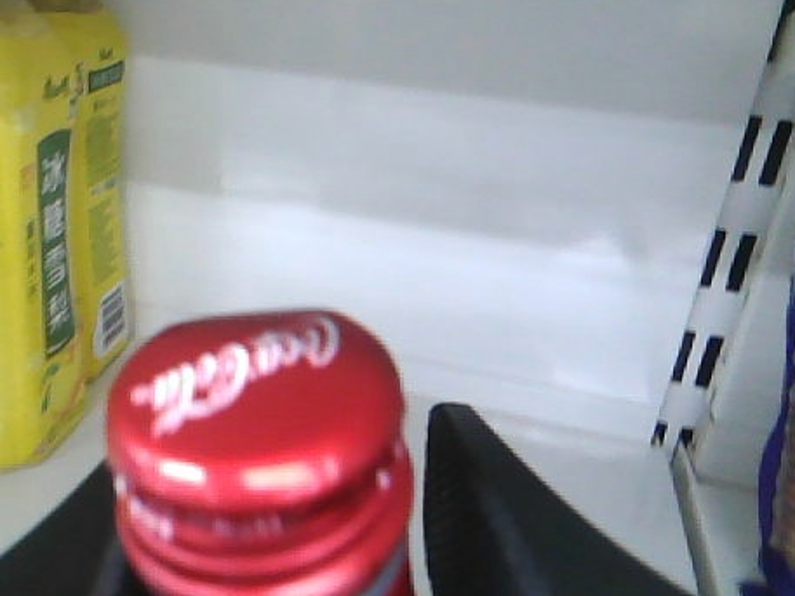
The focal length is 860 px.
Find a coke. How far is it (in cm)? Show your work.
Location: (254, 403)
Edges: (119, 536), (412, 495)
Size in the image = sqrt((412 - 119)^2 + (536 - 495)^2) = 296 px
True size: about 2.7 cm
Depth = focal length * true size / size in the image = 860 * 2.7 / 296 = 7.8 cm
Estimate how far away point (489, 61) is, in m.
0.359
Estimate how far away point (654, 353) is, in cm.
39.3
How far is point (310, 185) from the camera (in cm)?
40.2
